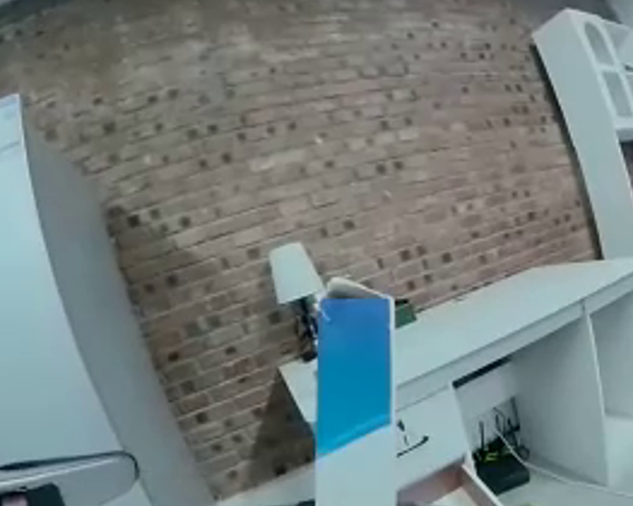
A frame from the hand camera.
> Which of pixel column 95, row 230 and pixel column 58, row 475 is at the greater distance from the camera?
pixel column 95, row 230
> Which of pixel column 371, row 280 and pixel column 205, row 449 is at the greater distance from the camera?
pixel column 371, row 280
> Which of pixel column 355, row 49 and pixel column 256, row 275 is at the greater distance from the camera?
pixel column 355, row 49
> i need the depth for pixel column 441, row 37
(Unit: cm)
about 176 cm
> Distance from pixel column 355, row 49 to pixel column 95, row 230 (cm)?
about 133 cm
